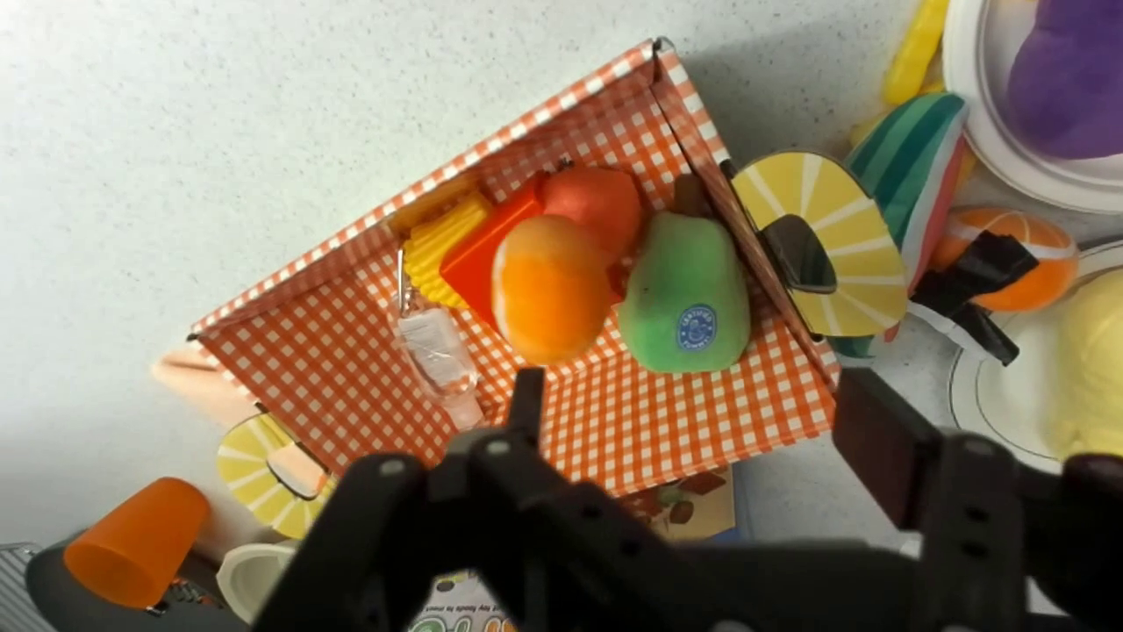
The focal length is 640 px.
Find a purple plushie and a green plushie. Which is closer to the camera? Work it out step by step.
Purple plushie: pixel (1066, 73), depth: about 23.2 cm
Green plushie: pixel (684, 308), depth: about 29.7 cm
Depths: 23.2 < 29.7
Closer: purple plushie
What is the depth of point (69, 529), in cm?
62.9
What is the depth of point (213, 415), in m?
0.467
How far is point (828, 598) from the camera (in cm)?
8.6
